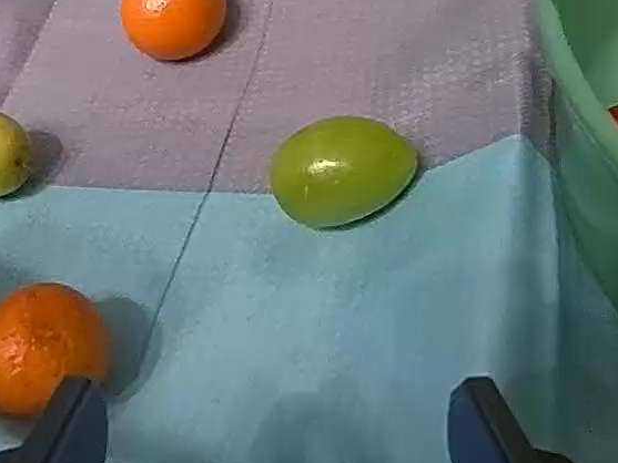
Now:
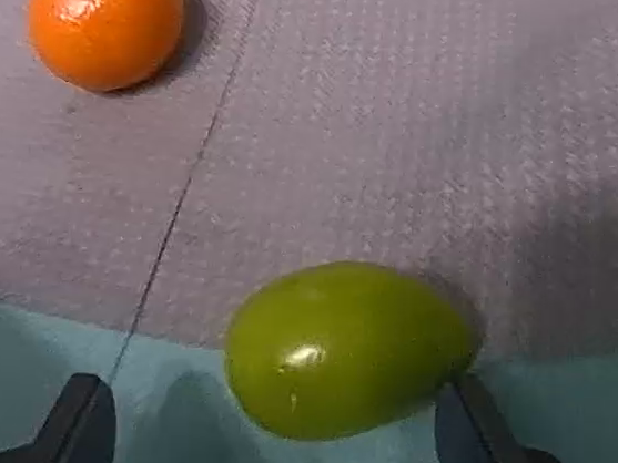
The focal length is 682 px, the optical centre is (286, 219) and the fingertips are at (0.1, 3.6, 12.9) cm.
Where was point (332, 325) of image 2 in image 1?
[339, 149]
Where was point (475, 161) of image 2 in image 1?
[425, 70]
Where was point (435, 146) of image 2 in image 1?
[398, 66]
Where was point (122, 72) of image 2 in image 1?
[189, 45]
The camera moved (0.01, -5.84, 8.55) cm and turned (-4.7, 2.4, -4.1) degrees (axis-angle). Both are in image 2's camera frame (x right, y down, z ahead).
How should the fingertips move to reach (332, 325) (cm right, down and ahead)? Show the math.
Match in image 1: (339, 149)
Lens distortion: small
Corrected for the turn = (339, 149) rotated by (4.7, -2.4, 4.1) degrees = (318, 95)
Disparity in y = 95 - 325 = -230 px
Pixels from centre = 95 - 219 = -124 px
Depth = (focal length * move down - pixels from centre * move ahead) / disparity = (682 * (-5.84) - (-124) * 8.55) / (-230) = (-3982.88 - (-1060.2)) / (-230) = -2922.68 / (-230) = 12.7 cm
Right of the camera = (x - centre x) * depth / focal length = (332 - 286) * 12.7 / 682 = 0.9 cm
Down from the camera = (y - centre y) * depth / focal length = (325 - 219) * 12.7 / 682 = 2.0 cm
Offset = (right, down, depth) - fingertips = (0.9, 2.0, 12.7) - (0.1, 3.6, 12.9) = (0.8, -1.6, -0.2) cm
If I closed now, would that point be between the fingertips? maybe
